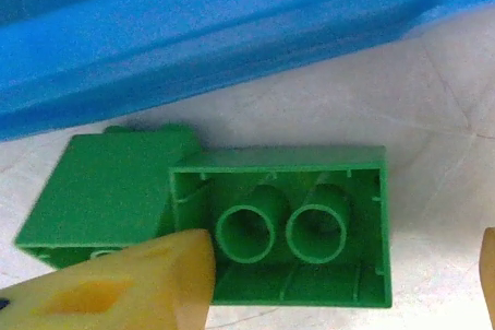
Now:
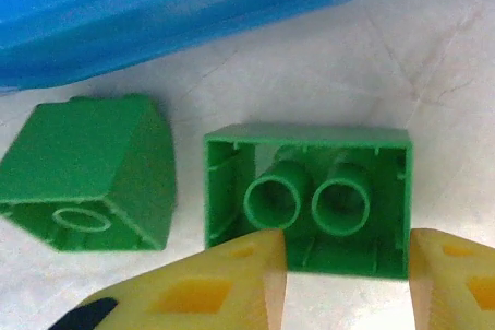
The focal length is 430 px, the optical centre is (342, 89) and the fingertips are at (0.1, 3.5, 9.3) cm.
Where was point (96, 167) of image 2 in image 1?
[137, 208]
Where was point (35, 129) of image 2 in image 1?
[72, 163]
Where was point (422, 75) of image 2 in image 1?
[478, 108]
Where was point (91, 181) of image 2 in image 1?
[134, 224]
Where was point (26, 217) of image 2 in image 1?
[63, 261]
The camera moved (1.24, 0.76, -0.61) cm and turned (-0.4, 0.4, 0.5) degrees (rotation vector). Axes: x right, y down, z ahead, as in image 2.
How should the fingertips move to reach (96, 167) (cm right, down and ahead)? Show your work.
Same point in image 1: (137, 208)
Lens distortion: small
Corrected for the turn = (137, 208) rotated by (0.4, -0.4, -0.5) degrees = (135, 207)
Parallax in y = 207 − 167 = 40 px
Pixels from centre = 207 − 89 = 118 px
Depth = (focal length × move down − pixels from centre × move ahead) ÷ parallax = (430 × 0.76 − 118 × (-0.61)) ÷ 40 = (326.8 − (-71.98)) ÷ 40 = 398.78 ÷ 40 = 10.0 cm
Right of the camera = (x − centre x) × depth ÷ focal length = (96 − 342) × 10.0 ÷ 430 = -5.7 cm
Down from the camera = (y − centre y) × depth ÷ focal length = (167 − 89) × 10.0 ÷ 430 = 1.8 cm
From the fingertips = (right, down, depth) − fingertips = (-5.7, 1.8, 10.0) − (0.1, 3.5, 9.3) = (-5.8, -1.7, 0.7) cm
Between the fingers? no
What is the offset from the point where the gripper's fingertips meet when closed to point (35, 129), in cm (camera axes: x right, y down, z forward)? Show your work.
Same point in image 1: (72, 163)
Lens distortion: small
Corrected for the turn = (72, 163) rotated by (0.4, -0.4, -0.5) degrees = (69, 163)
Parallax in x = 69 − 35 = 34 px
Pixels from centre = 69 − 342 = -273 px
Depth = (focal length × move right − pixels from centre × move ahead) ÷ parallax = (430 × 1.24 − (-273) × (-0.61)) ÷ 34 = (533.2 − 166.53) ÷ 34 = 366.67 ÷ 34 = 10.8 cm
Right of the camera = (x − centre x) × depth ÷ focal length = (35 − 342) × 10.8 ÷ 430 = -7.7 cm
Down from the camera = (y − centre y) × depth ÷ focal length = (129 − 89) × 10.8 ÷ 430 = 1.0 cm
From the fingertips = (right, down, depth) − fingertips = (-7.7, 1.0, 10.8) − (0.1, 3.5, 9.3) = (-7.8, -2.5, 1.5) cm
Between the fingers? no
